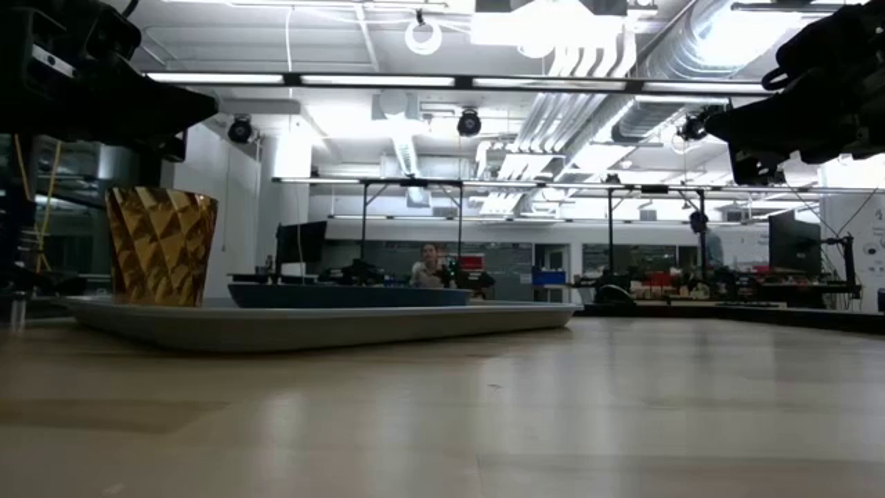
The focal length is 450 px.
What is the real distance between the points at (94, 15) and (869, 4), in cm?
59.7
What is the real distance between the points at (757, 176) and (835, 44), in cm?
11.5
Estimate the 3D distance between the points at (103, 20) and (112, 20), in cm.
0.9
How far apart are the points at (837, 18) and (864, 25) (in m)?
0.03
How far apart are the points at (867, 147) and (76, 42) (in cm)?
63.0
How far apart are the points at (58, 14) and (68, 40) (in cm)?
2.3
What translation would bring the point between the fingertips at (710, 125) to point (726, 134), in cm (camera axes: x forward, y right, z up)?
-0.2, 1.2, -0.8
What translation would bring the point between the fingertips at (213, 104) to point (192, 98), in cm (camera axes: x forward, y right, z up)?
-0.8, -1.3, 0.2
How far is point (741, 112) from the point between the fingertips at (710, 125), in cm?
2.3
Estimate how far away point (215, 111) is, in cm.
37.8
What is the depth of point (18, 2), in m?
0.37
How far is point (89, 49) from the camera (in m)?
0.37
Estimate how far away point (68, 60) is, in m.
0.35
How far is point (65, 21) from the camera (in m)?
0.36
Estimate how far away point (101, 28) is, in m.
0.37
